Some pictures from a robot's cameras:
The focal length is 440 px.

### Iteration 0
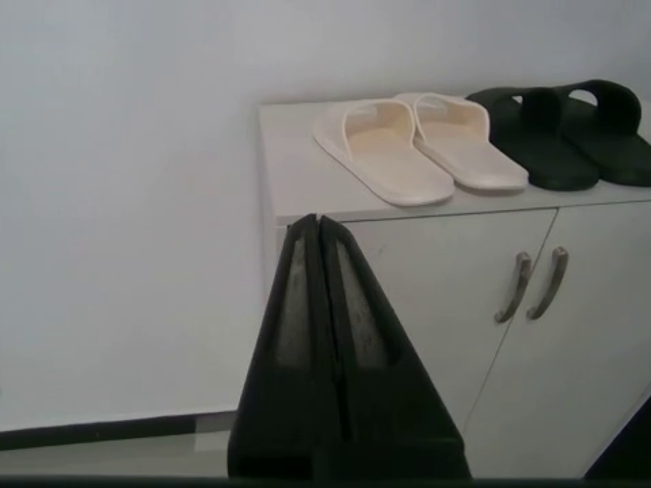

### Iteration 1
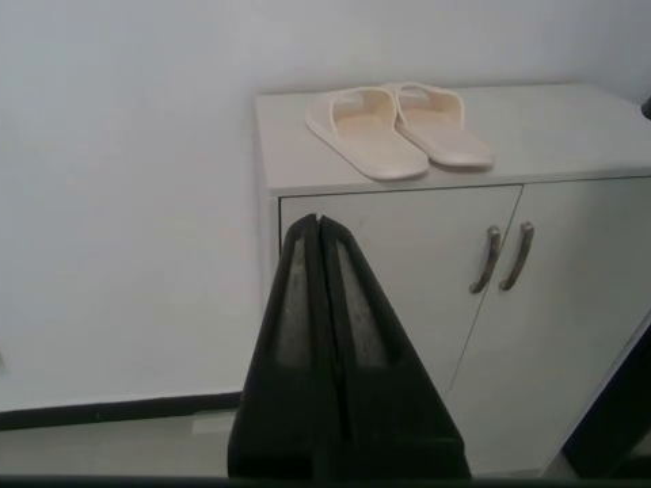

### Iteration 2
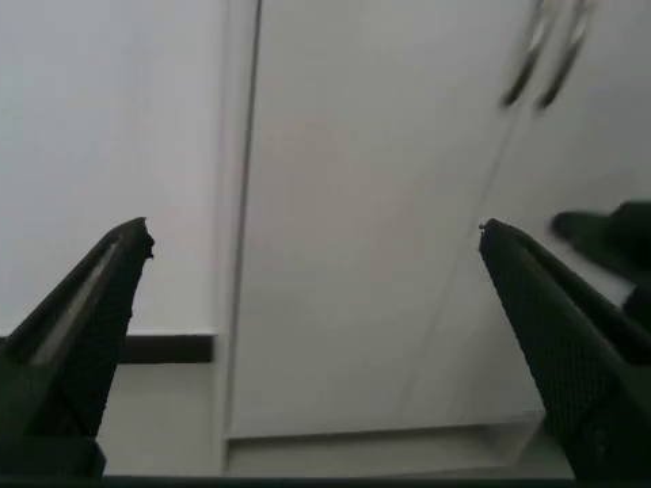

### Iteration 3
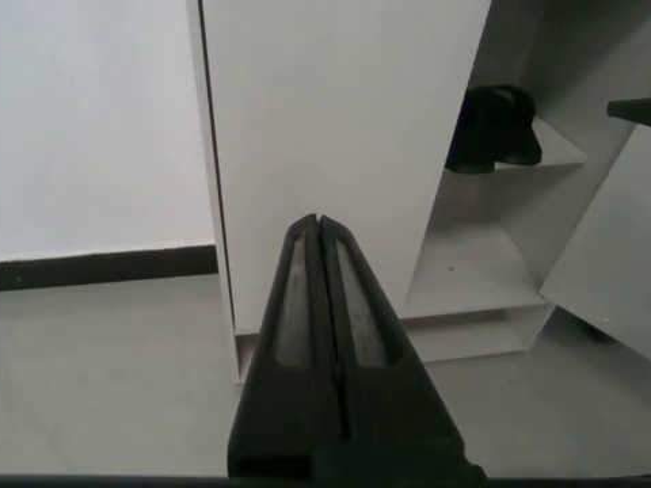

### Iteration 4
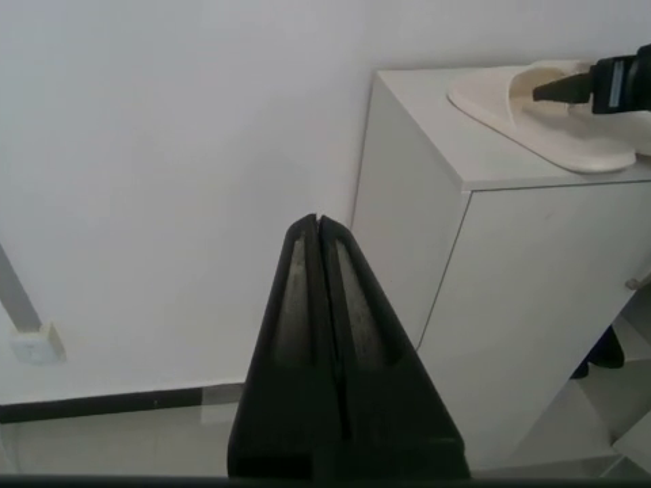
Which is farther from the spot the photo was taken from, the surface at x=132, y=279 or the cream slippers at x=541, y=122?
the surface at x=132, y=279
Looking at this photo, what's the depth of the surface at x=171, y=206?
557 millimetres
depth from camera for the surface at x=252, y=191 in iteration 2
347 millimetres
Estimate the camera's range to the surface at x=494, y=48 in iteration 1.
609 millimetres
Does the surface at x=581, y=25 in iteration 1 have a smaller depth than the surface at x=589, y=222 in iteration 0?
no
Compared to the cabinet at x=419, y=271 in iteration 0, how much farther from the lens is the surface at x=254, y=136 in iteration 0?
164 millimetres
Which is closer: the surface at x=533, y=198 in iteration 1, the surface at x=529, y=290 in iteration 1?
the surface at x=533, y=198 in iteration 1
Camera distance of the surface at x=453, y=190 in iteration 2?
406 millimetres
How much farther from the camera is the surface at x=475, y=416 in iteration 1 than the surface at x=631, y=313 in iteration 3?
140 millimetres
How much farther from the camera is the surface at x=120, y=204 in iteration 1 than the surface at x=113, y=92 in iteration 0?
124 millimetres
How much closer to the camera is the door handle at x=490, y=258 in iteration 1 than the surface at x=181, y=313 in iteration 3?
225 millimetres
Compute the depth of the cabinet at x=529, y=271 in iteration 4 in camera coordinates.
387 millimetres
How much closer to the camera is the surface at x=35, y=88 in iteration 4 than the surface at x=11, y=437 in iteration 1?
360 millimetres
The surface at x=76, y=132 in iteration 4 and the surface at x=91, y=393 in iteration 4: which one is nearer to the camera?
the surface at x=76, y=132 in iteration 4
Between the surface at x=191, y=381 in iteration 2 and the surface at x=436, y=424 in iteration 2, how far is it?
378 millimetres
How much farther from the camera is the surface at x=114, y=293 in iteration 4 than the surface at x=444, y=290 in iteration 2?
147 millimetres
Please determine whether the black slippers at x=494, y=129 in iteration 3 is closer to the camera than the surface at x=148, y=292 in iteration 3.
yes
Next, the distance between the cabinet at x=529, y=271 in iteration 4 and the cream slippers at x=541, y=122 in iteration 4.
122 millimetres
